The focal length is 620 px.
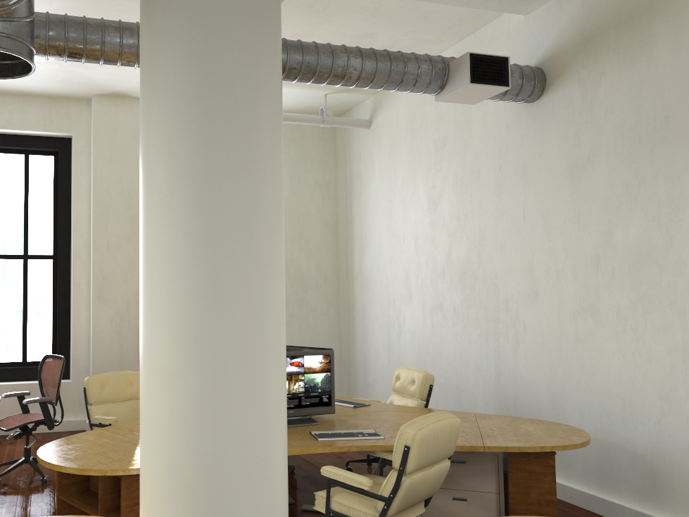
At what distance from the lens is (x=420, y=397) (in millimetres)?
6091

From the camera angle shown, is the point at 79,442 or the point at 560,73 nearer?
the point at 79,442

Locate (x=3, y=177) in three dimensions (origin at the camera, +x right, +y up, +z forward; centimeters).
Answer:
(-786, 189, 1332)

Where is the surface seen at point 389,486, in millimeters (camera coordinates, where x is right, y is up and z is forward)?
(242, -1280, 3625)

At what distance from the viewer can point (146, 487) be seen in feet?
6.51

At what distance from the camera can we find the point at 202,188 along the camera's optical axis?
1961 mm

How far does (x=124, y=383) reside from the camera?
5691mm

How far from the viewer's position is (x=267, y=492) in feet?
6.57

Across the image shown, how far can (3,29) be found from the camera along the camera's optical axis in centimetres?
325

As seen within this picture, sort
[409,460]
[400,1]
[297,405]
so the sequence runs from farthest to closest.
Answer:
1. [400,1]
2. [297,405]
3. [409,460]

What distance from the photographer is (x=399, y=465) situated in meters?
3.60

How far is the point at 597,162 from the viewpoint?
216 inches

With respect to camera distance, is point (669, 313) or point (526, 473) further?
point (669, 313)

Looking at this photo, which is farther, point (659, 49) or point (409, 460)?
point (659, 49)

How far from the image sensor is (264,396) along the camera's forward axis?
202cm

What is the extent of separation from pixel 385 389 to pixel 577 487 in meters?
3.05

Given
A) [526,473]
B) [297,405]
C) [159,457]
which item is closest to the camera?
[159,457]

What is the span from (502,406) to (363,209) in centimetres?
347

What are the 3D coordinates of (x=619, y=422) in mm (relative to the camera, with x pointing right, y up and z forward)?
(2055, -1258, 5289)

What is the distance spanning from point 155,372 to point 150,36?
1.14 m

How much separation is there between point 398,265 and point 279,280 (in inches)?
237

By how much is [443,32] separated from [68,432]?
254 inches

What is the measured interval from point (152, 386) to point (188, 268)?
0.41 meters
